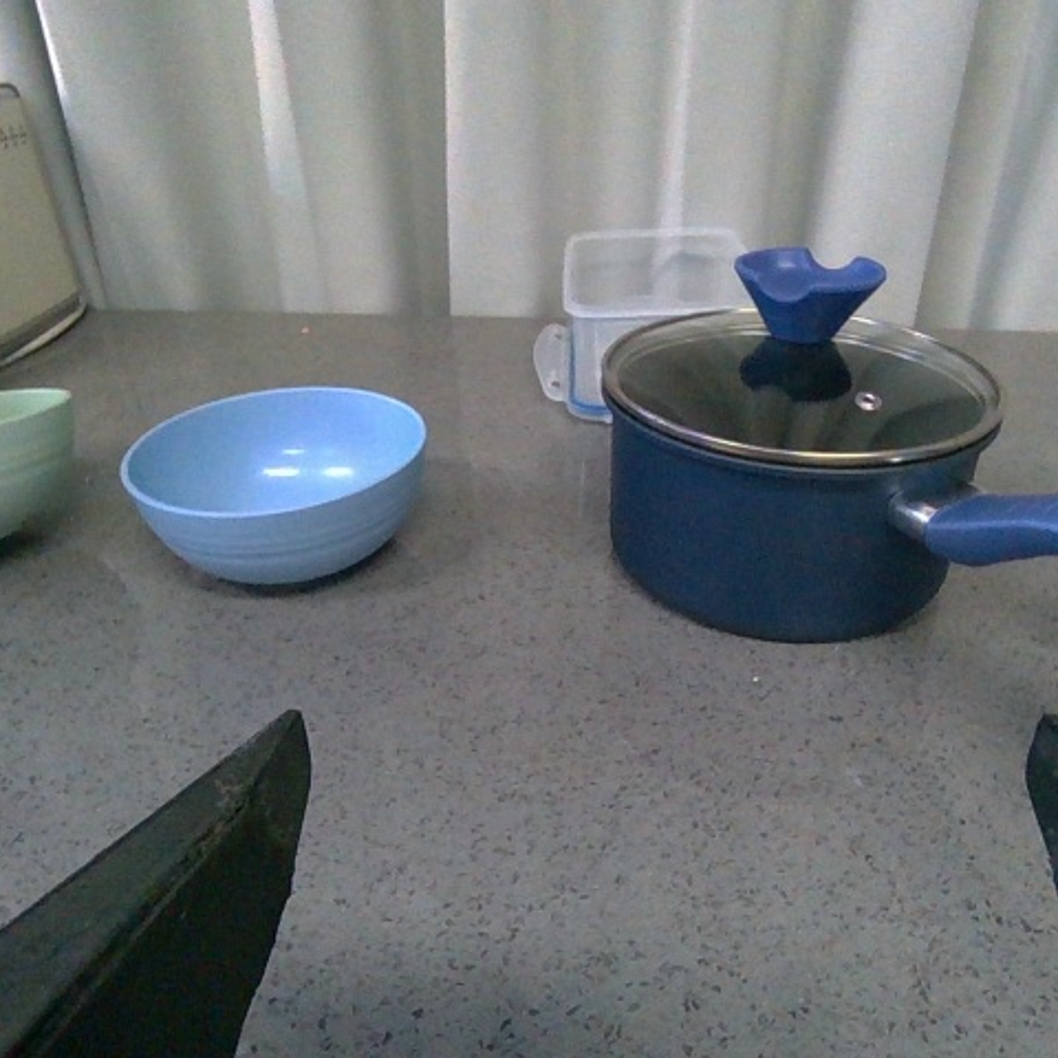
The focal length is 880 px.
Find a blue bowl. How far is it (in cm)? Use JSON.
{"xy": [276, 486], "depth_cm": 45.4}
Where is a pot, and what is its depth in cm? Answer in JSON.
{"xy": [776, 472], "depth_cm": 31.7}
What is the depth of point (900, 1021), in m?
0.227
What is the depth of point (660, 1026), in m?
0.227
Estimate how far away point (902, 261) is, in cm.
69.8
